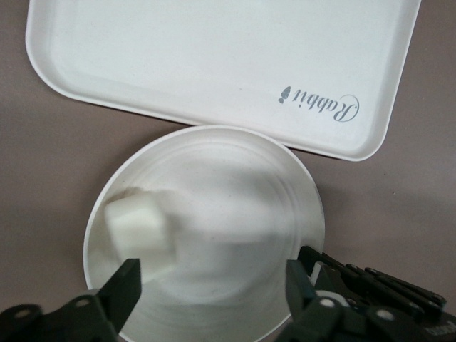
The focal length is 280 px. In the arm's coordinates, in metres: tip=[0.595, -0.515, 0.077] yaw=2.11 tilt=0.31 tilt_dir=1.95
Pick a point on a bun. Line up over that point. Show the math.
Bun: pixel (139, 235)
Where the gripper would land: (190, 234)
Gap right in the picture ~ -0.042 m
Gap up in the picture ~ 0.009 m
Picture right, in the arm's axes = (cos(yaw), sin(yaw)) = (cos(2.11), sin(2.11)) = (-0.513, 0.858)
Picture up, in the arm's axes = (-sin(yaw), cos(yaw)) = (-0.858, -0.513)
Move = gap right * picture right + gap up * picture up = -0.042 * (-0.513, 0.858) + 0.009 * (-0.858, -0.513) = (0.014, -0.041) m
New position = tip + move = (0.595, -0.515) + (0.014, -0.041) = (0.609, -0.556) m
Distance to move = sqrt(0.014**2 + (-0.041)**2) = 0.043 m
Lined up to begin with (within 0.02 m)? 0.043 >= 0.02, so no
